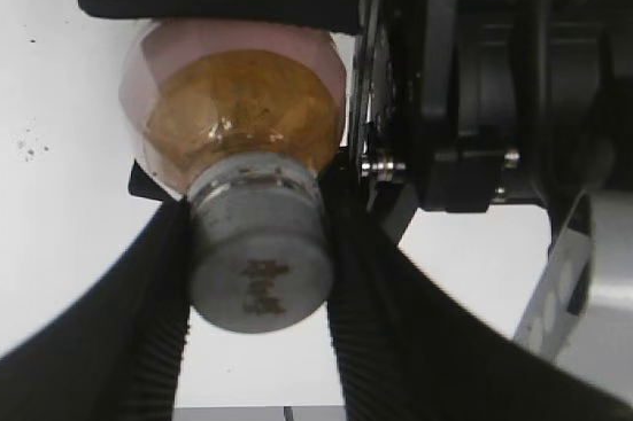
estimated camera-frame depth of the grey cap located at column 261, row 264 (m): 0.102
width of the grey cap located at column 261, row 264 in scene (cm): 2.4
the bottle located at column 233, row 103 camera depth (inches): 5.1
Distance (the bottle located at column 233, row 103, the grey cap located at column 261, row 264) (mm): 41
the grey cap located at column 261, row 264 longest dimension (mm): 35
